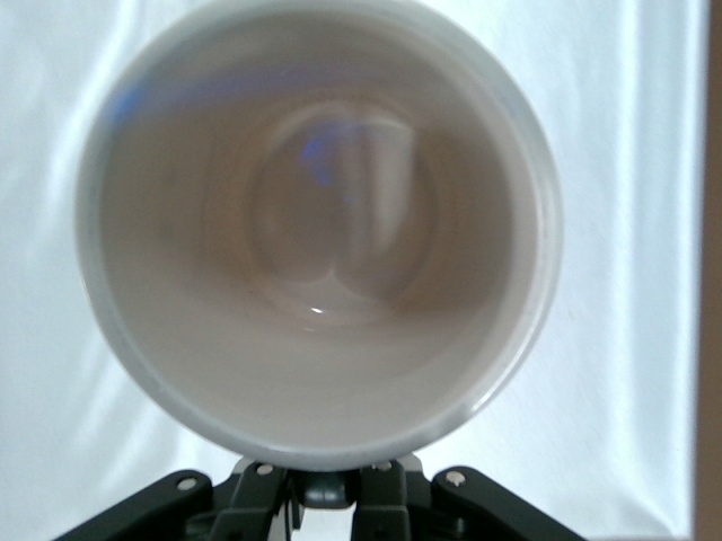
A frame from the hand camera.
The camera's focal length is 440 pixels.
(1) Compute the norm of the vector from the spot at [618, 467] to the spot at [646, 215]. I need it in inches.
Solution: ~6.5 inches
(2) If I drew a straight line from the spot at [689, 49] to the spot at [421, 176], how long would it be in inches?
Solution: ~9.4 inches
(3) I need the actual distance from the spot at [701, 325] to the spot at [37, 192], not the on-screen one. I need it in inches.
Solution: ~16.6 inches
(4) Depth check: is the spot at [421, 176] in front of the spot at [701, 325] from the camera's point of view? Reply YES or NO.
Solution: YES
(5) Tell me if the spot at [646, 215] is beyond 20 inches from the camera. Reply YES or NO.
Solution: NO
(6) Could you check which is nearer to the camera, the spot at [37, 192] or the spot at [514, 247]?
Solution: The spot at [514, 247]
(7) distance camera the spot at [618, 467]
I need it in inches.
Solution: ~11.2 inches
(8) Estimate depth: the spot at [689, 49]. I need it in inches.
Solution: ~10.6 inches
